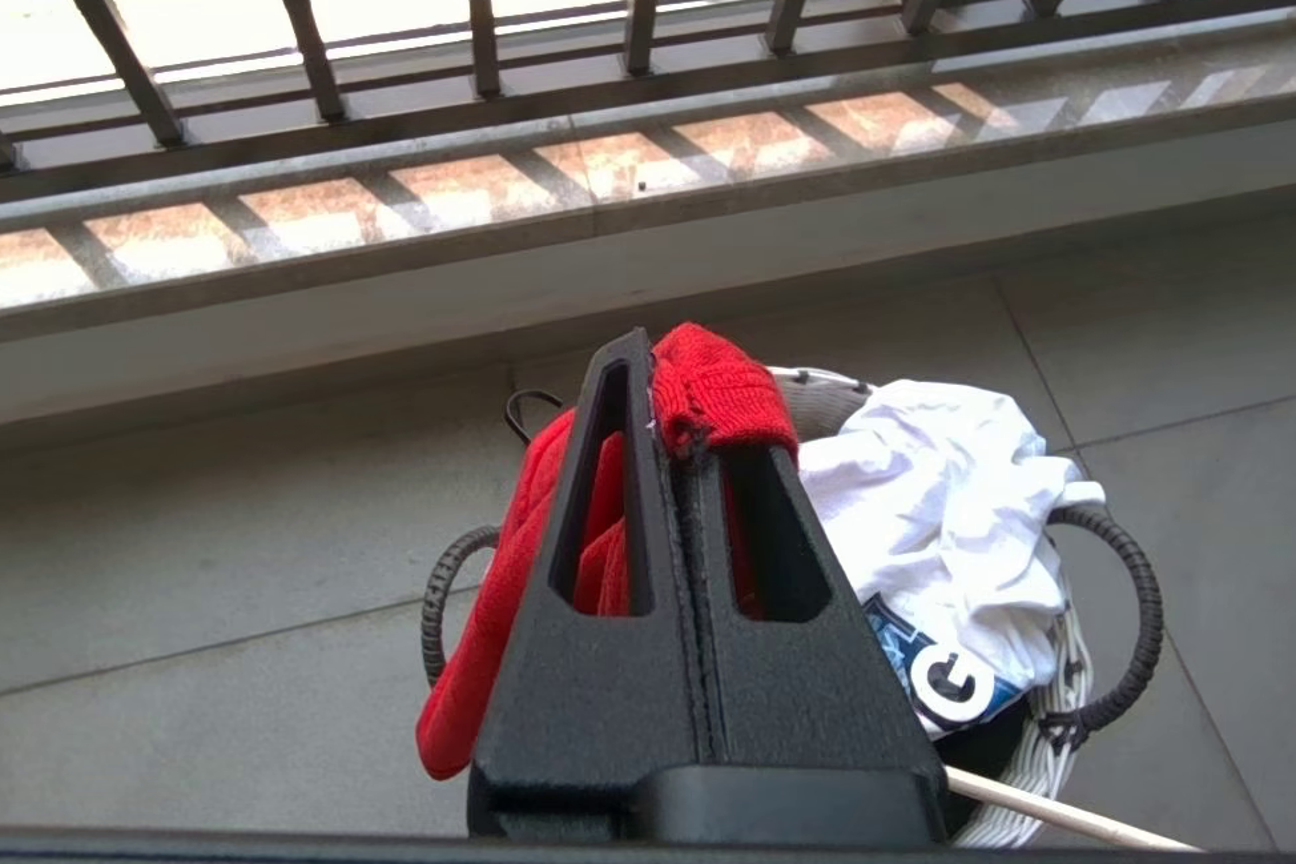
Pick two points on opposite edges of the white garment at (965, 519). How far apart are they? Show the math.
Actual span: about 21.1 cm
Edges: (893, 382), (1050, 678)
Span in the image = sqrt((1050 - 893)^2 + (678 - 382)^2) = 335 px
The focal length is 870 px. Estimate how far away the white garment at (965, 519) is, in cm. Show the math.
Distance = focal length * actual span / span in the image = 870 * 21.1 / 335 = 54.8 cm
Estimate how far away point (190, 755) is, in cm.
82.7
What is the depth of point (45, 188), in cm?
70.2
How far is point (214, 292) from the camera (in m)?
0.731
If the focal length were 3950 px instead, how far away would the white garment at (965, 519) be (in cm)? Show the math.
Distance = focal length * actual span / span in the image = 3950 * 21.1 / 335 = 248.8 cm
